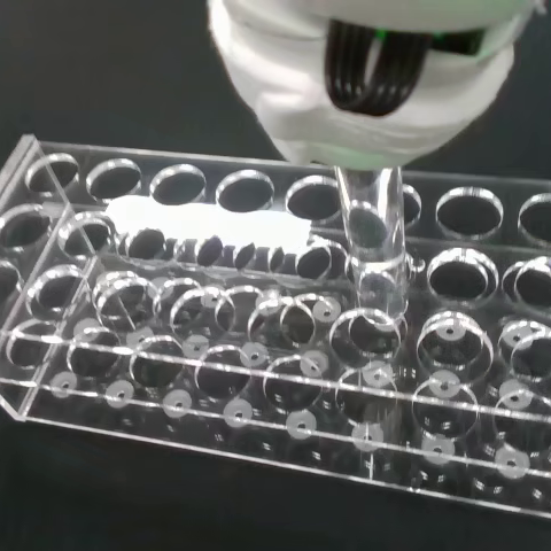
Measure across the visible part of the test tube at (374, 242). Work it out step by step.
Physical span: about 1.5 cm
Opposite edges: (349, 244), (404, 241)
Span in pixels = sqrt((404 - 349)^2 + (244 - 241)^2) = 55 px
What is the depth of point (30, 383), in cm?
24.4
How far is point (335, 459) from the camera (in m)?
0.244
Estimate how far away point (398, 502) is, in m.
0.234
